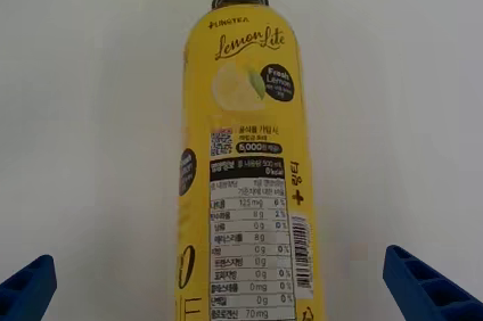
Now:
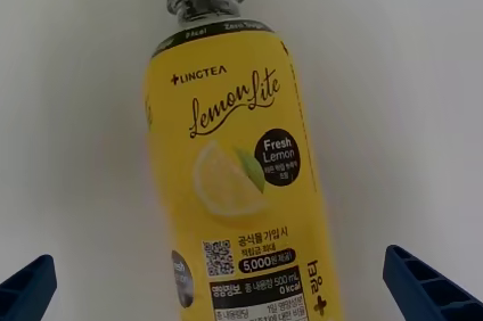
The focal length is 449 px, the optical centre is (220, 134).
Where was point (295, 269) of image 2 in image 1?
[280, 159]
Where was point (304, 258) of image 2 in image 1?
[289, 156]
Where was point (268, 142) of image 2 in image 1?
[271, 70]
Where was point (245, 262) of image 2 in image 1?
[241, 144]
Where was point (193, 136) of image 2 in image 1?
[217, 58]
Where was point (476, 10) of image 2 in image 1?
[444, 57]
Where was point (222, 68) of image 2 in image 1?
[246, 19]
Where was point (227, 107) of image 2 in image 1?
[245, 42]
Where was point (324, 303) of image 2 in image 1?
[301, 198]
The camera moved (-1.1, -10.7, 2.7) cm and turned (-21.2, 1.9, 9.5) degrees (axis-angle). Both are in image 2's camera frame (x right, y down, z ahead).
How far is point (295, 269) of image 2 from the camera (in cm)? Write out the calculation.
In image 1: (280, 159)
Lens distortion: small
Without the rotation = (280, 159) rotated by (21.2, -1.9, -9.5) degrees = (257, -21)
Disparity in y = -21 - 269 = -290 px
Pixels from centre = -21 - 134 = -155 px
Depth = (focal length × move down - pixels from centre × move ahead) / disparity = (449 × (-10.7) - (-155) × 2.7) / (-290) = (-4804.3 - (-418.5)) / (-290) = -4385.8 / (-290) = 15.1 cm
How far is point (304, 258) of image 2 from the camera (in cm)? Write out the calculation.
In image 1: (289, 156)
Lens distortion: small
Without the rotation = (289, 156) rotated by (21.2, -1.9, -9.5) degrees = (266, -26)
Disparity in y = -26 - 258 = -284 px
Pixels from centre = -26 - 134 = -160 px
Depth = (focal length × move down - pixels from centre × move ahead) / disparity = (449 × (-10.7) - (-160) × 2.7) / (-284) = (-4804.3 - (-432)) / (-284) = -4372.3 / (-284) = 15.4 cm
